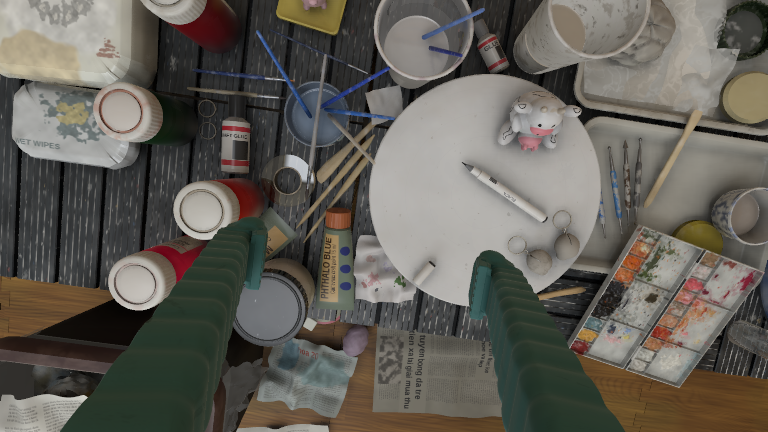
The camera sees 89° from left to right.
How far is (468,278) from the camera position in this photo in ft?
1.655

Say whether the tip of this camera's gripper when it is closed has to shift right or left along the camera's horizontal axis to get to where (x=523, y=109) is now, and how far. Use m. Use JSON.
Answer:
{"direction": "right", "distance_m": 0.160}

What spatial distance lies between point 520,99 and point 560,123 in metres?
0.053

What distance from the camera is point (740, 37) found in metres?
0.525

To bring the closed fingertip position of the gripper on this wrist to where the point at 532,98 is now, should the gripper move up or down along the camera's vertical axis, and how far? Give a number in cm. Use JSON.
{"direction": "up", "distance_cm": 16.8}

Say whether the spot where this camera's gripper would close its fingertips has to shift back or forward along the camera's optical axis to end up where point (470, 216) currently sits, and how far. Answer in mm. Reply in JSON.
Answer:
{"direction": "forward", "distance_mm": 194}

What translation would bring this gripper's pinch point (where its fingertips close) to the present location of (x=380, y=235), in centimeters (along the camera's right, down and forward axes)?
(0.6, -1.3, 19.5)

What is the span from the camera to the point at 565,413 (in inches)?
3.95

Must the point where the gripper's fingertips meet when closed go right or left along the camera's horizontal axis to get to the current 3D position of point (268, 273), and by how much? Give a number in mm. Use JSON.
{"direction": "left", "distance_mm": 127}

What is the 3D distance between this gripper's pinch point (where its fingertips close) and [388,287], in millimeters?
263

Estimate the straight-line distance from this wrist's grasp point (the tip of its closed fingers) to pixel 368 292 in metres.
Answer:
0.258

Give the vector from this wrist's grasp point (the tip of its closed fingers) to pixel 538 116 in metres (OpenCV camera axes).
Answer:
(0.176, -0.144, 0.119)

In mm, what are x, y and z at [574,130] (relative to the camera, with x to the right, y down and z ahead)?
(235, -106, 484)

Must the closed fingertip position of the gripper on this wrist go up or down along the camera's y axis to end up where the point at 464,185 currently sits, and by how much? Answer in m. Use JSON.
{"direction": "up", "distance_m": 0.075}

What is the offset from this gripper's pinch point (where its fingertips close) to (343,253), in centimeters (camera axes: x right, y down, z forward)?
(-4.4, 1.3, 23.1)

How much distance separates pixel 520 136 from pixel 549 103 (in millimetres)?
57

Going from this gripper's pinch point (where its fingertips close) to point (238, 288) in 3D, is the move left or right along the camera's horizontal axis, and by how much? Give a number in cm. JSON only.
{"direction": "left", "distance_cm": 6.1}

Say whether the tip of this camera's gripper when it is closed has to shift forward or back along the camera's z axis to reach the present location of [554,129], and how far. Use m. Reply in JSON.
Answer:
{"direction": "forward", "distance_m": 0.149}

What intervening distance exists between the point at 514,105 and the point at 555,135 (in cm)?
8.2

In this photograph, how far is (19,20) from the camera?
44.2cm
